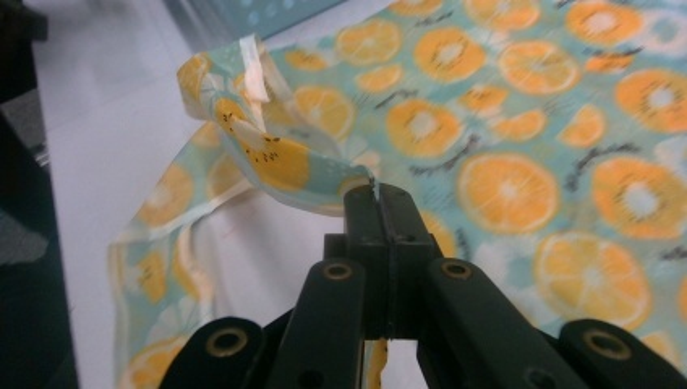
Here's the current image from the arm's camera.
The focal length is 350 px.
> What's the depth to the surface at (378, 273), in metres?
0.081 m.
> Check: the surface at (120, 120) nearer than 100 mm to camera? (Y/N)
N.
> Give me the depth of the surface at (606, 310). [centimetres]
15.9 cm.
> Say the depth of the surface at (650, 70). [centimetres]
21.9 cm.
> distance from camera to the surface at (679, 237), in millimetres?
171 mm.
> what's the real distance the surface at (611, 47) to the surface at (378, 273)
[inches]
10.0 in.
